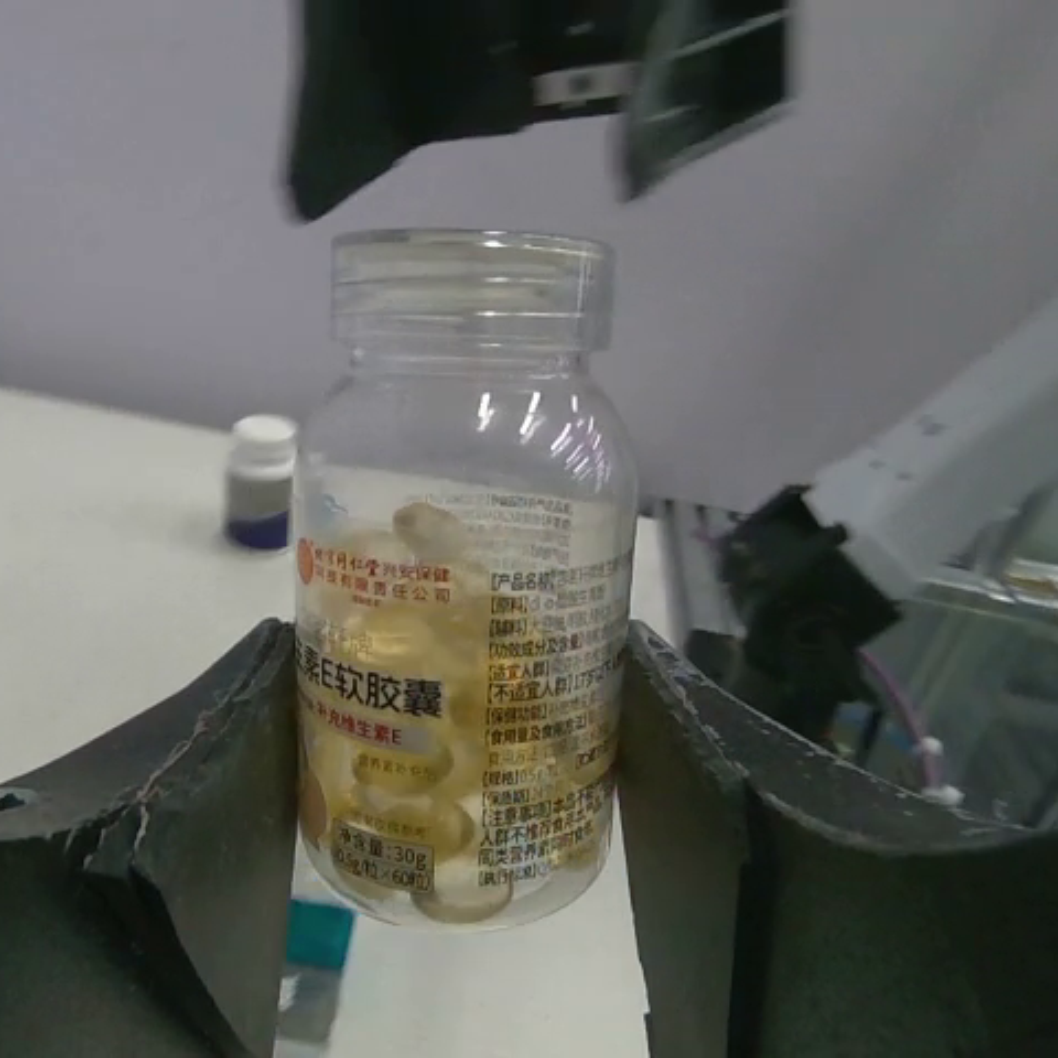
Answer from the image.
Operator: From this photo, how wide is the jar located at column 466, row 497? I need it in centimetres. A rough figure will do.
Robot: 5 cm.
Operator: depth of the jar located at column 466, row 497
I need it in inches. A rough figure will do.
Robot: 4 in.
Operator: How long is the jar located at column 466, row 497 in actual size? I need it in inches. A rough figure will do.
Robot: 4 in.
